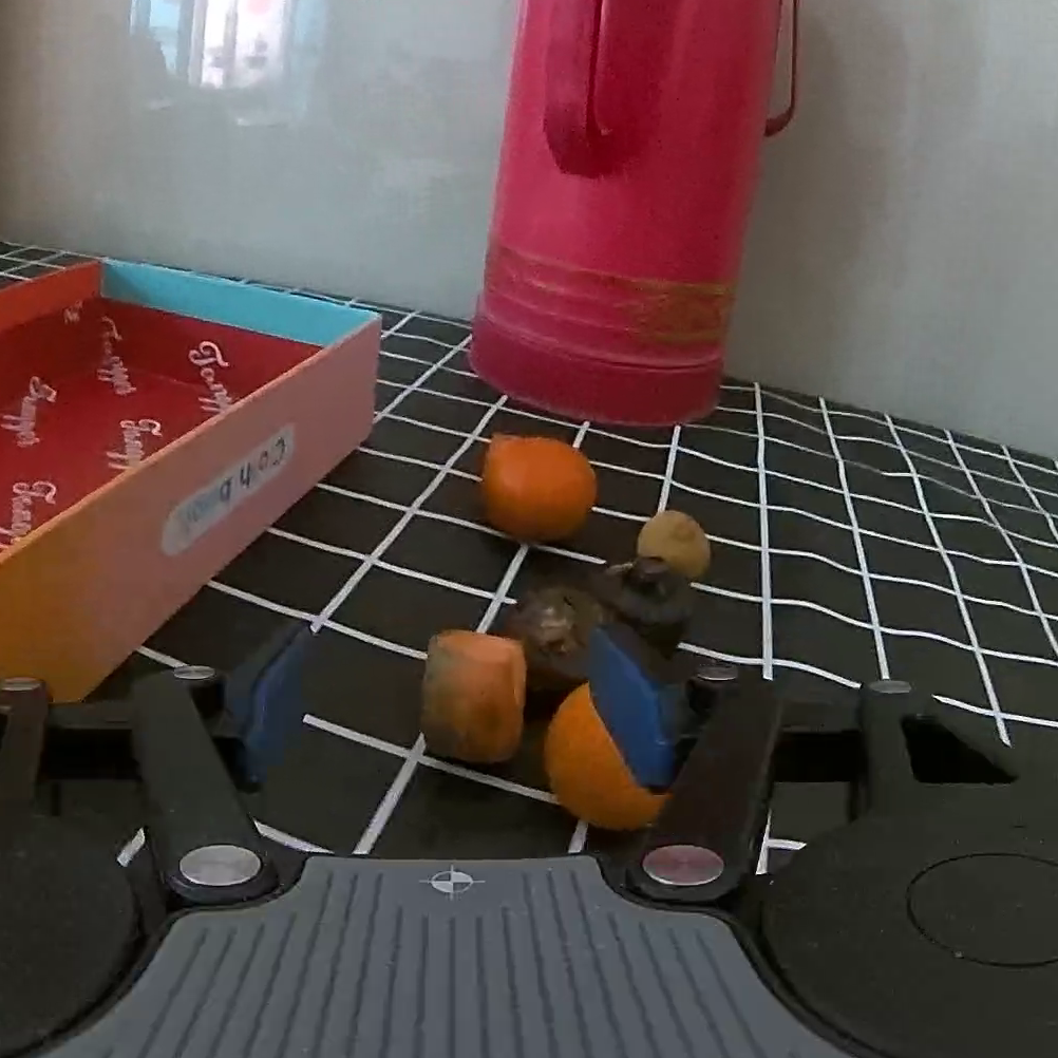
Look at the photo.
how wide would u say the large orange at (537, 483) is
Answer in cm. 4.2 cm, roughly.
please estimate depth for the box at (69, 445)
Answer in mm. Somewhere near 317 mm.
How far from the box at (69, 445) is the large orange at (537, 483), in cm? About 20.0 cm, straight-line.
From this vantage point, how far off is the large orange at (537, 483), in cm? It's about 28.1 cm away.
